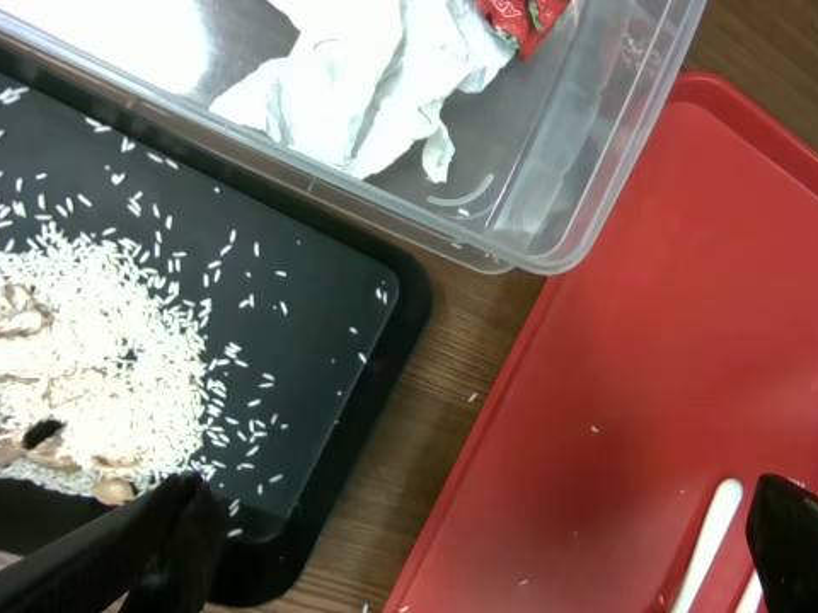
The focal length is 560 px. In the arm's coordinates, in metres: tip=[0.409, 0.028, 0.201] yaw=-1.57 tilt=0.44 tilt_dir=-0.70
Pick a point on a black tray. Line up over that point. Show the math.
Black tray: pixel (0, 513)
Spot straight below the gripper: (368, 324)
Offset right in the picture ≈ -0.167 m
Offset up in the picture ≈ -0.081 m
Picture right, in the arm's axes = (cos(yaw), sin(yaw)) = (cos(-1.57), sin(-1.57)) = (0.001, -1.000)
Picture up, in the arm's axes = (-sin(yaw), cos(yaw)) = (1.000, 0.001)
Move = offset right × picture right + offset up × picture up = -0.167 × (0.001, -1.000) + (-0.081) × (1.000, 0.001) = (-0.081, 0.167) m
New position = tip + move = (0.409, 0.028) + (-0.081, 0.167) = (0.328, 0.195) m
Distance to move = √((-0.081)² + 0.167²) = 0.186 m
Already lined up (within 0.02 m)? 0.186 ≥ 0.02, so no
